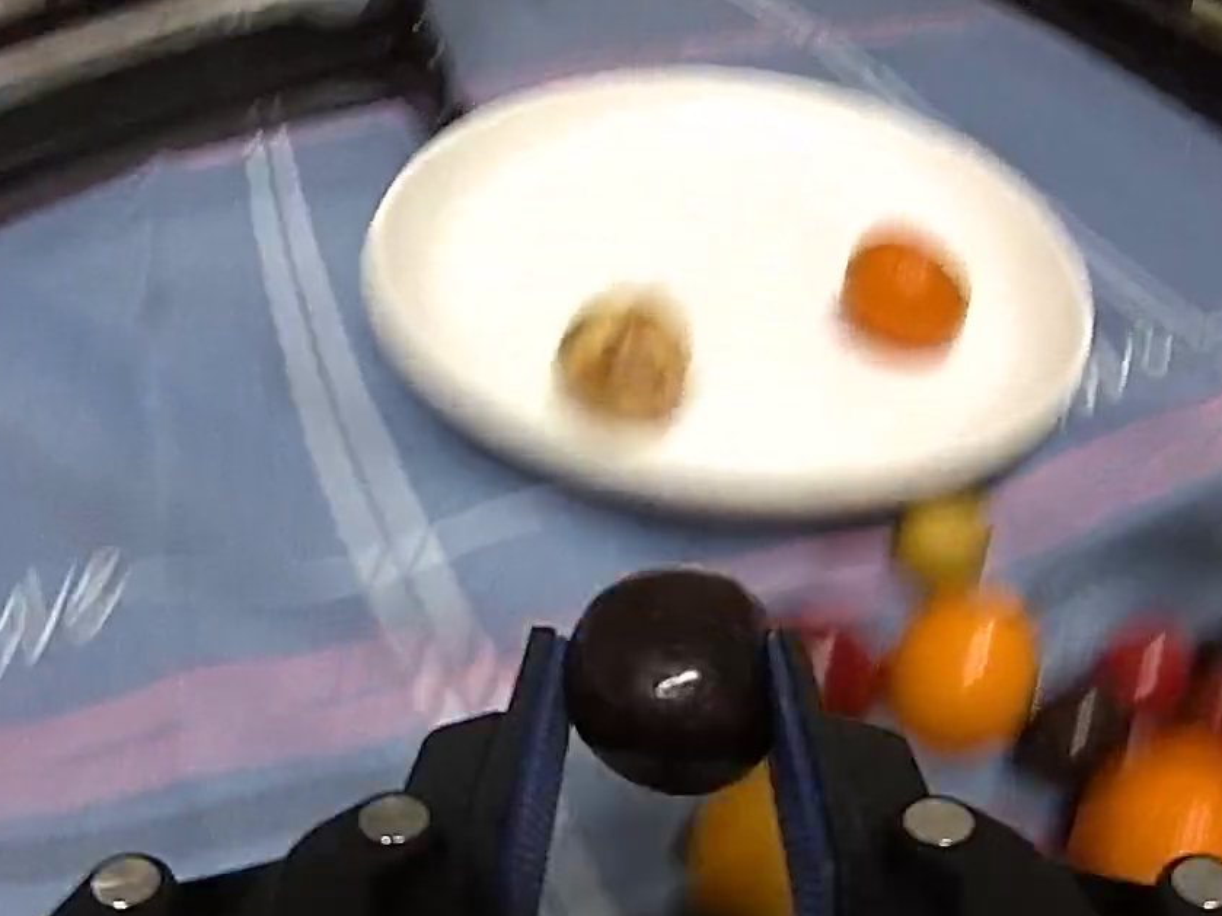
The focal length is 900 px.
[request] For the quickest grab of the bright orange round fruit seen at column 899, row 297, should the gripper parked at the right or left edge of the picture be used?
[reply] right
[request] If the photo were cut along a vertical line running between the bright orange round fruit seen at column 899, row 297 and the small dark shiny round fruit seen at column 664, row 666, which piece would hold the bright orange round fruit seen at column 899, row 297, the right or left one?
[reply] right
